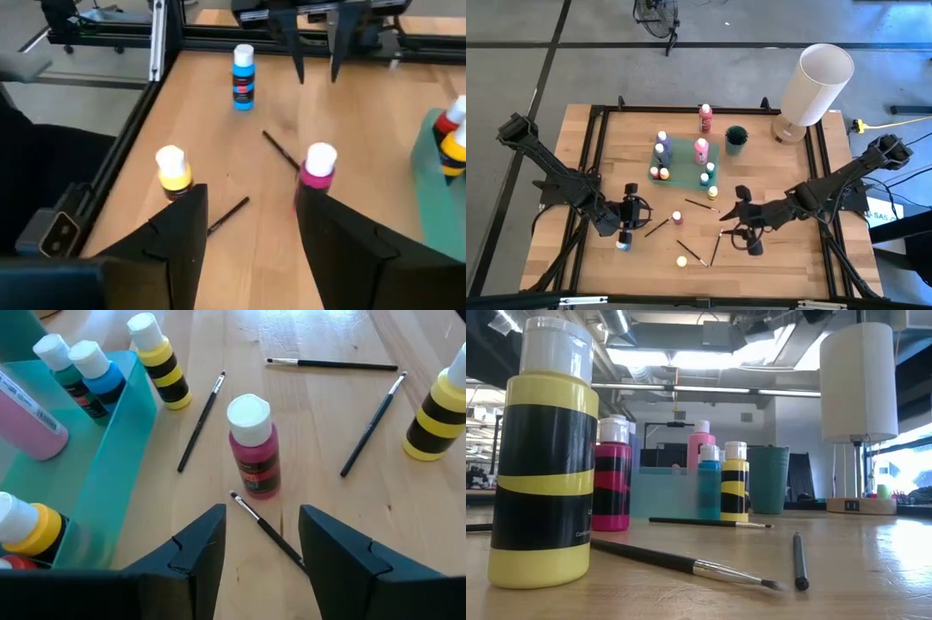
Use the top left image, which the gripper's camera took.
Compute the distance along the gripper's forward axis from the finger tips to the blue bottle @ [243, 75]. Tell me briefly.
13.4 inches.
